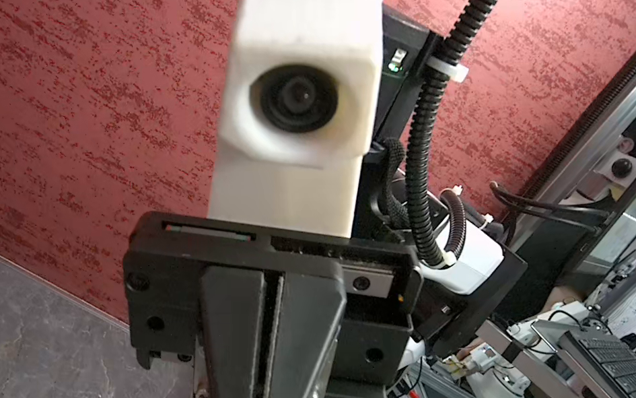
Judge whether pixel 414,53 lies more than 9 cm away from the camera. Yes
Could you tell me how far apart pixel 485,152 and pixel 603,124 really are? 14 cm
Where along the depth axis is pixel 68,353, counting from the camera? 57 cm
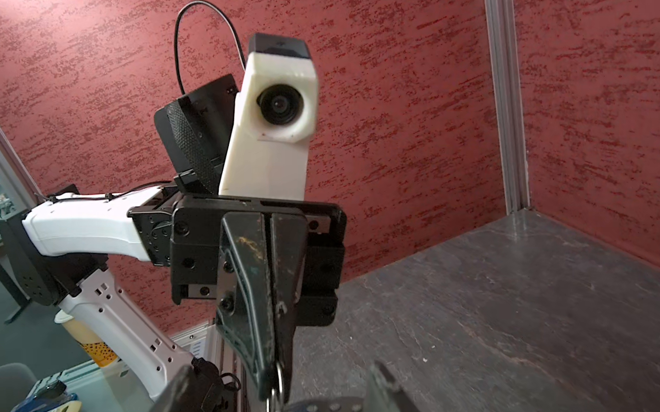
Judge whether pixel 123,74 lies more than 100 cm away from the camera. No
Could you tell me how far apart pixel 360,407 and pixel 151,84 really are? 66 cm
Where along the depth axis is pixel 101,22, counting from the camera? 53 cm
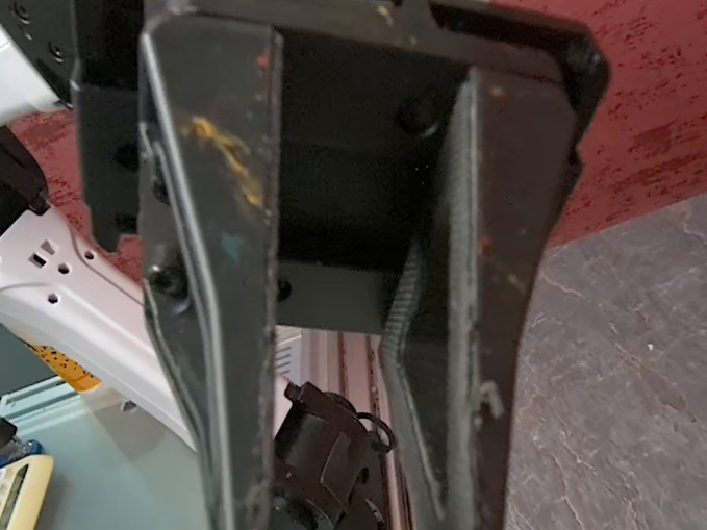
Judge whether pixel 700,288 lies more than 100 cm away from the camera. No
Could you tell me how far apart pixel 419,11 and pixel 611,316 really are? 52 cm
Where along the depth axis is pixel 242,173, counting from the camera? 11 cm
